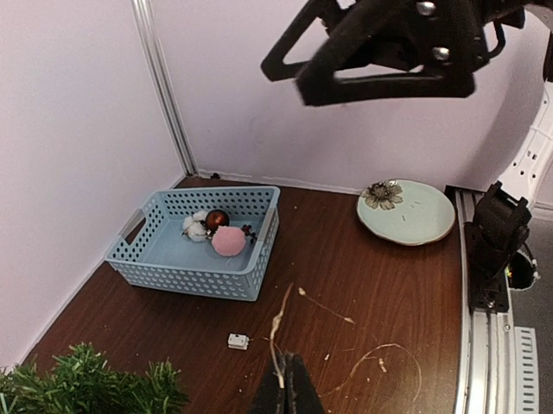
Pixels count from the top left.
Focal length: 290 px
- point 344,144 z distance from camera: 0.634 m
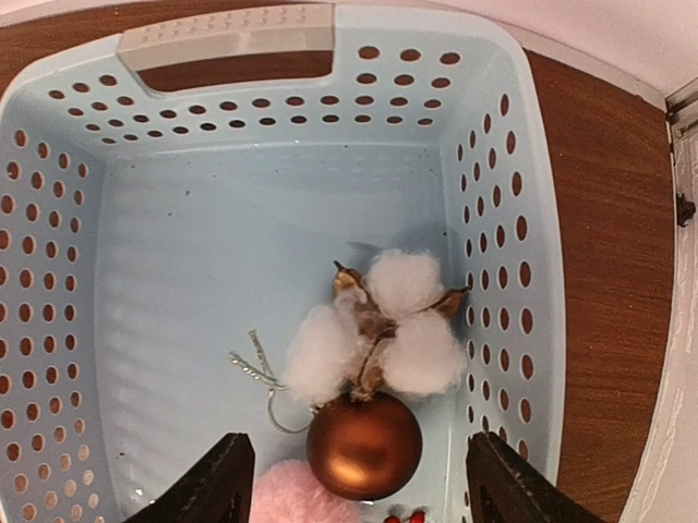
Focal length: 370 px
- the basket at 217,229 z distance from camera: 0.175 m
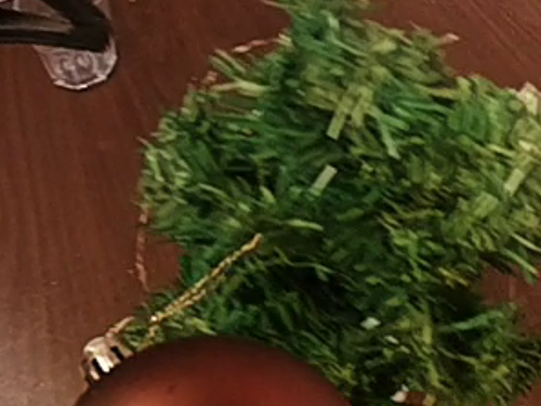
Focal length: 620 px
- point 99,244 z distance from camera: 0.463 m
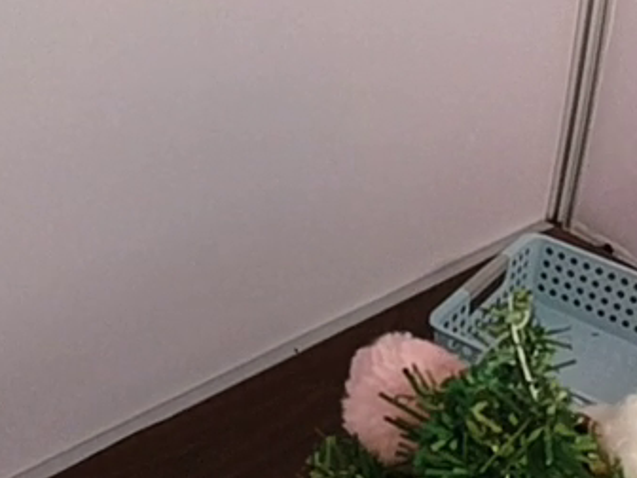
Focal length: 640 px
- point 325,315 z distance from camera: 0.687 m
